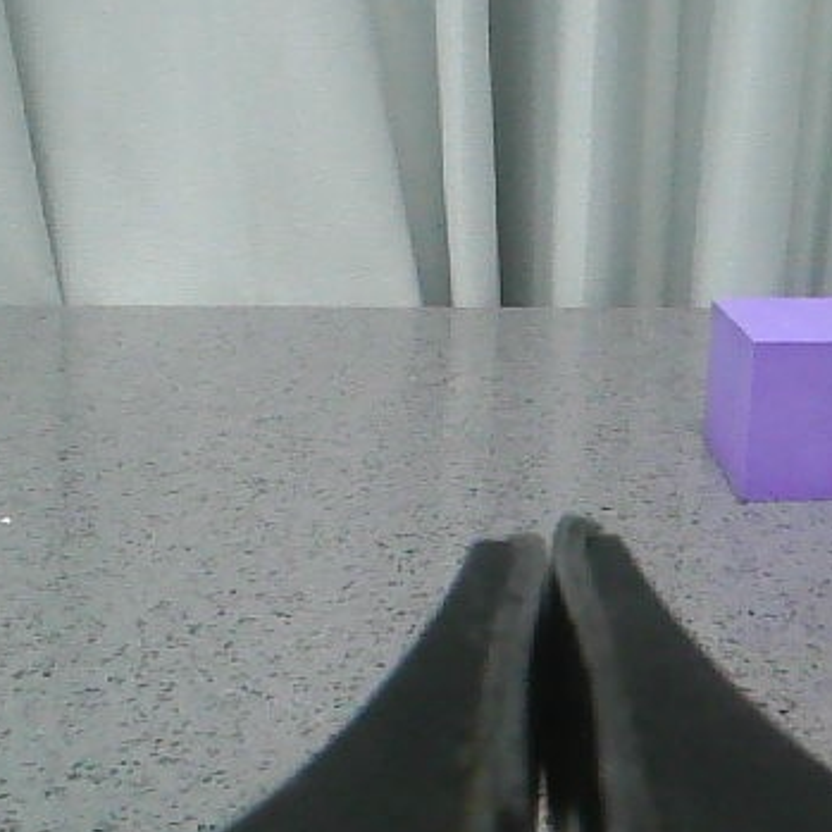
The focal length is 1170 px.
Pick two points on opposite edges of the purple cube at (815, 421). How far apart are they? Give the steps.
Physical size ≈ 7.7 cm
Endpoints: (815, 299), (815, 497)
Size in pixels = 497 − 299 = 198 px
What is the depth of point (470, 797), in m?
0.070
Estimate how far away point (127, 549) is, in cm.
37.2
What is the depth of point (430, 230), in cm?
67.4
